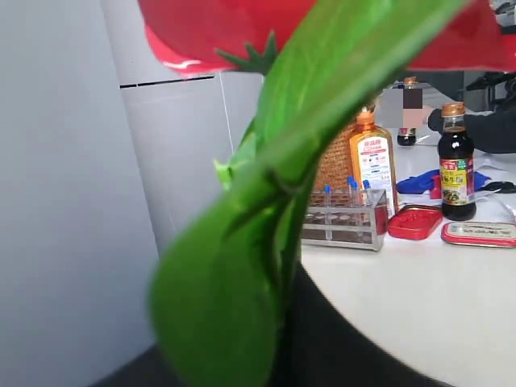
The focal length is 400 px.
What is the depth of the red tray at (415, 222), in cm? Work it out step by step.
Physical size ≈ 10.0 cm
Edges: (389, 221), (440, 223)
Apparent size = √((440 − 389)² + (223 − 221)²) = 51 px
Depth = focal length × physical size ÷ apparent size = 400 × 10.0 ÷ 51 = 78.4 cm
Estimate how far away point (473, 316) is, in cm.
54.0
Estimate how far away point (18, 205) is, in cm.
73.8
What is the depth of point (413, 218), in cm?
82.5
